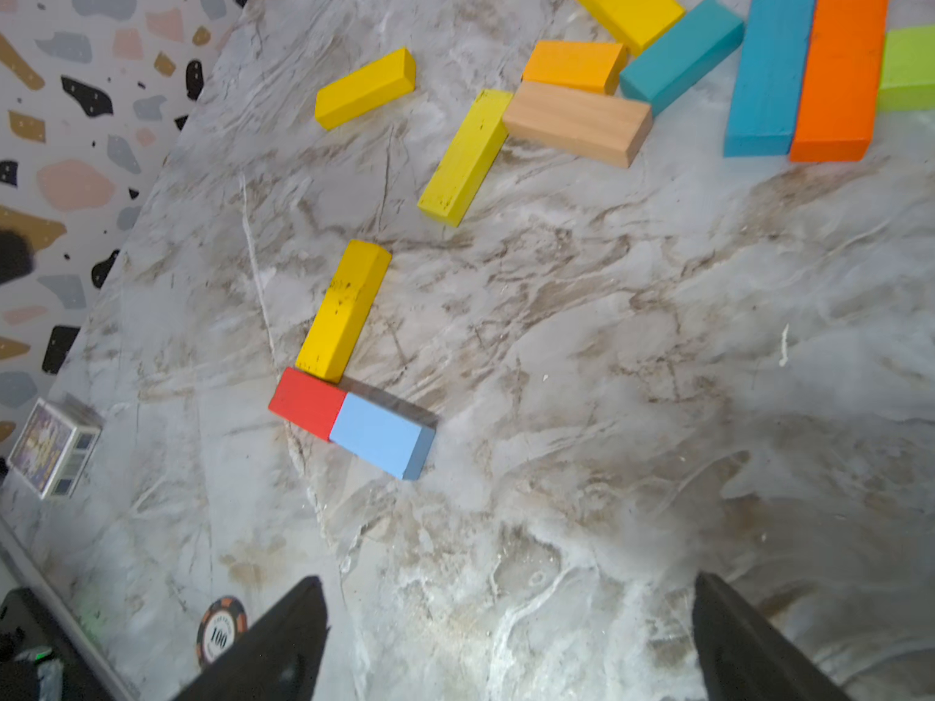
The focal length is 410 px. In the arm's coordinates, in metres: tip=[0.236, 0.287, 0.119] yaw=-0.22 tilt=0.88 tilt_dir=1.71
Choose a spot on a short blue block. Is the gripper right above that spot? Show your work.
Short blue block: pixel (705, 36)
Spot straight below the gripper: (605, 562)
Offset right in the picture: about 0.075 m
Offset up in the picture: about 0.245 m
Picture right, in the arm's axes = (cos(yaw), sin(yaw)) = (cos(-0.22), sin(-0.22)) = (0.976, -0.218)
Picture up, in the arm's axes = (-sin(yaw), cos(yaw)) = (0.218, 0.976)
Move = offset right * picture right + offset up * picture up = 0.075 * (0.976, -0.218) + 0.245 * (0.218, 0.976) = (0.127, 0.223) m
New position = tip + move = (0.236, 0.287) + (0.127, 0.223) = (0.363, 0.510) m
Length of the move = sqrt(0.127^2 + 0.223^2) = 0.257 m
Lined up (within 0.02 m)? 0.257 >= 0.02, so no
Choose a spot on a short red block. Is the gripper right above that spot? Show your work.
Short red block: pixel (306, 400)
Spot straight below the gripper: (605, 562)
Offset right in the picture: about -0.177 m
Offset up in the picture: about 0.081 m
Picture right, in the arm's axes = (cos(yaw), sin(yaw)) = (cos(-0.22), sin(-0.22)) = (0.976, -0.218)
Picture up, in the arm's axes = (-sin(yaw), cos(yaw)) = (0.218, 0.976)
Move = offset right * picture right + offset up * picture up = -0.177 * (0.976, -0.218) + 0.081 * (0.218, 0.976) = (-0.155, 0.118) m
New position = tip + move = (0.236, 0.287) + (-0.155, 0.118) = (0.081, 0.405) m
Length of the move = sqrt((-0.155)^2 + 0.118^2) = 0.195 m
Lined up (within 0.02 m)? 0.195 >= 0.02, so no
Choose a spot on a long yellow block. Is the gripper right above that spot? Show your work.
Long yellow block: pixel (343, 313)
Spot straight below the gripper: (605, 562)
Offset right in the picture: about -0.157 m
Offset up in the picture: about 0.134 m
Picture right, in the arm's axes = (cos(yaw), sin(yaw)) = (cos(-0.22), sin(-0.22)) = (0.976, -0.218)
Picture up, in the arm's axes = (-sin(yaw), cos(yaw)) = (0.218, 0.976)
Move = offset right * picture right + offset up * picture up = -0.157 * (0.976, -0.218) + 0.134 * (0.218, 0.976) = (-0.124, 0.165) m
New position = tip + move = (0.236, 0.287) + (-0.124, 0.165) = (0.112, 0.452) m
Length of the move = sqrt((-0.124)^2 + 0.165^2) = 0.206 m
Lined up (within 0.02 m)? 0.206 >= 0.02, so no
